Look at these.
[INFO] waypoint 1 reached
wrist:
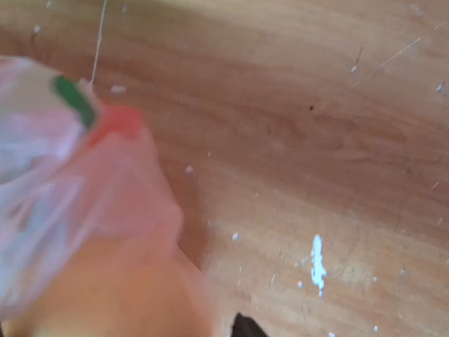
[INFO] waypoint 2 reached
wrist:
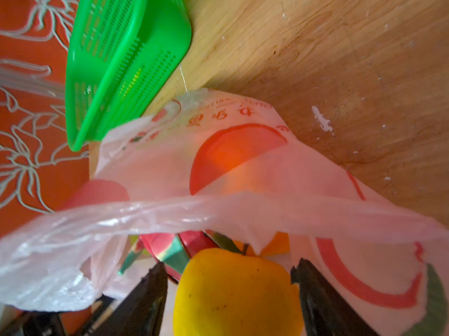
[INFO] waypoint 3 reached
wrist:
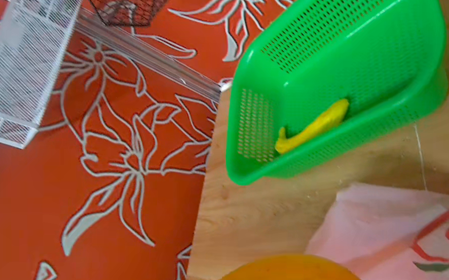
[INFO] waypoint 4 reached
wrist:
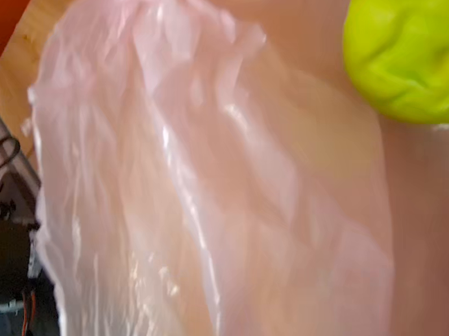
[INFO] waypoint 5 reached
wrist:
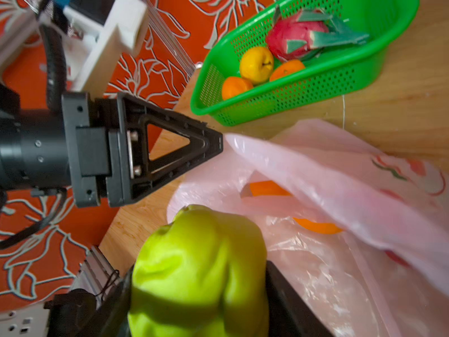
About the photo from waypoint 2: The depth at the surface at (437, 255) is 4.5 in.
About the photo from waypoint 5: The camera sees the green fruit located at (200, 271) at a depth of 2.8 in.
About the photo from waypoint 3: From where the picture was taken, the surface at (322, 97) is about 22.3 in away.
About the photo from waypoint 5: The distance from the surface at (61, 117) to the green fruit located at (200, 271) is 5.3 in.
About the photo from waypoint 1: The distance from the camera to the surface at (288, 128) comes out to 9.7 in.
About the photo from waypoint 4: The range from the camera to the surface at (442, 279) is 6.2 in.
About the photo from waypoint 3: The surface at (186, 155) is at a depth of 35.4 in.
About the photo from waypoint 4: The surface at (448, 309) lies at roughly 6.1 in from the camera.
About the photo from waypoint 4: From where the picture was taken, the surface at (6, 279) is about 11.0 in away.
